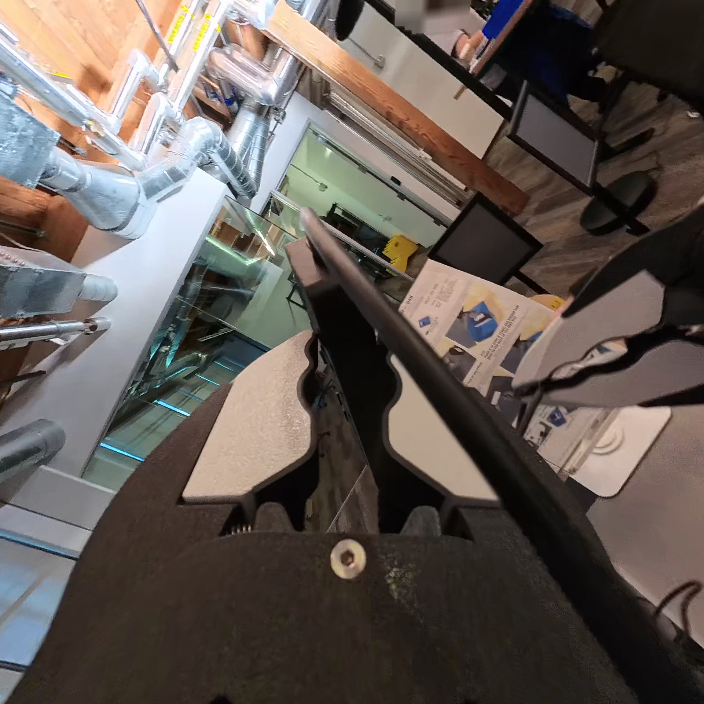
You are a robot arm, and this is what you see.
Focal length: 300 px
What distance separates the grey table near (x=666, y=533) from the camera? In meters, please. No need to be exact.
0.49 meters

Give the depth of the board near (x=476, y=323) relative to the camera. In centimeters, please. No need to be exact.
59 centimeters

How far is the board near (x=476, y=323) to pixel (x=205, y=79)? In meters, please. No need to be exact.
3.37 meters

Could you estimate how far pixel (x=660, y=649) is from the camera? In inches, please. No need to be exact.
2 inches

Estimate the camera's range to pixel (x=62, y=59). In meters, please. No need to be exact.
1.89 meters

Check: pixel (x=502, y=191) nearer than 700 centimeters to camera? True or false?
True

